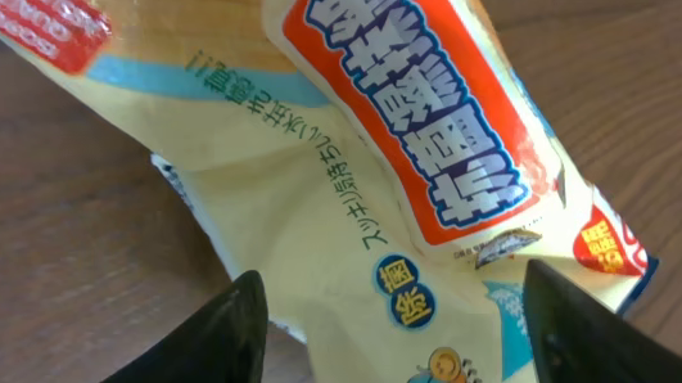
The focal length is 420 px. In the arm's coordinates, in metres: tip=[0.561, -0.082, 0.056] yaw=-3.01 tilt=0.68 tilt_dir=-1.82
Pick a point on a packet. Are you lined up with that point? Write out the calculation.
Packet: at (344, 219)
Where the gripper would land if lowered straight down: (361, 293)
Error right in the picture ≈ -0.006 m
Error up in the picture ≈ 0.021 m
Picture right, in the arm's axes = (cos(yaw), sin(yaw)) = (cos(-3.01), sin(-3.01)) = (-0.991, -0.131)
Picture up, in the arm's axes = (-sin(yaw), cos(yaw)) = (0.131, -0.991)
Move = error right · picture right + error up · picture up = -0.006 · (-0.991, -0.131) + 0.021 · (0.131, -0.991) = (0.009, -0.020) m
Target = tip + move = (0.561, -0.082) + (0.009, -0.020) = (0.570, -0.102) m
Distance to move = √(0.009² + (-0.020)²) = 0.022 m
Lined up (within 0.02 m)? 0.022 ≥ 0.02, so no
